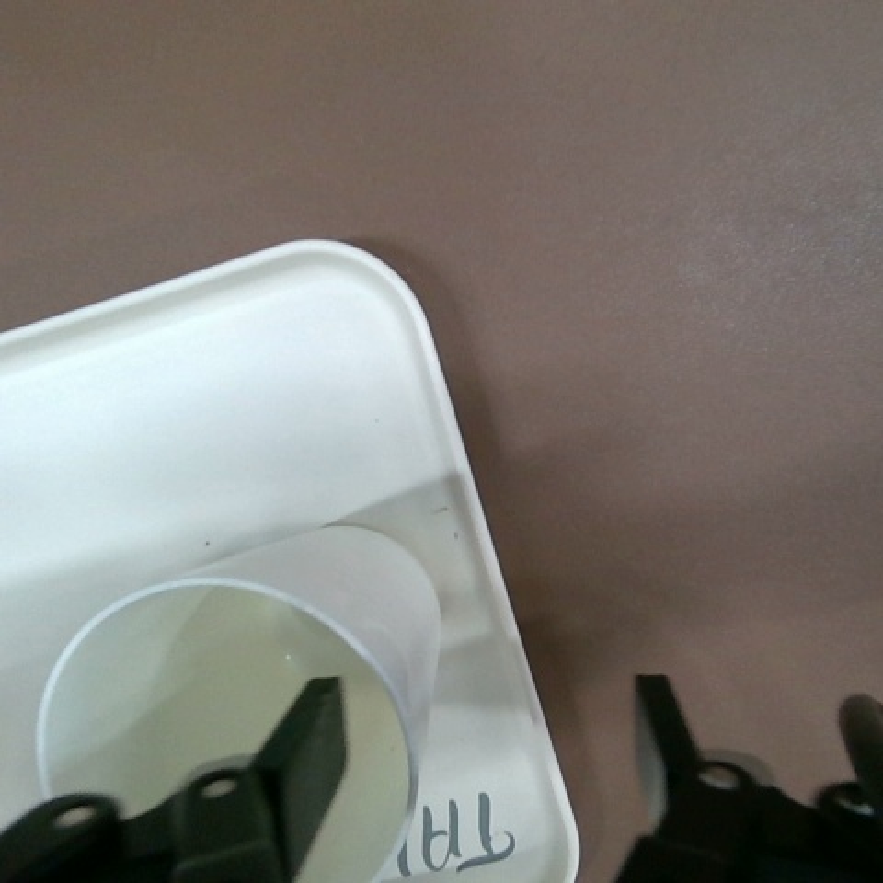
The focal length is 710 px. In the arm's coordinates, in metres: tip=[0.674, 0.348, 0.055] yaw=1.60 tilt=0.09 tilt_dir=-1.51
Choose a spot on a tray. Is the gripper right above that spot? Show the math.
Tray: at (245, 403)
Spot straight below the gripper: (510, 624)
Offset right in the picture: about -0.079 m
Offset up in the picture: about 0.066 m
Picture right, in the arm's axes = (cos(yaw), sin(yaw)) = (cos(1.60), sin(1.60)) = (-0.029, 1.000)
Picture up, in the arm's axes = (-sin(yaw), cos(yaw)) = (-1.000, -0.029)
Move = offset right * picture right + offset up * picture up = -0.079 * (-0.029, 1.000) + 0.066 * (-1.000, -0.029) = (-0.064, -0.081) m
Goal = tip + move = (0.674, 0.348) + (-0.064, -0.081) = (0.610, 0.267) m
Length of the move = sqrt((-0.064)^2 + (-0.081)^2) = 0.103 m
Lined up (within 0.02 m)? 0.103 >= 0.02, so no
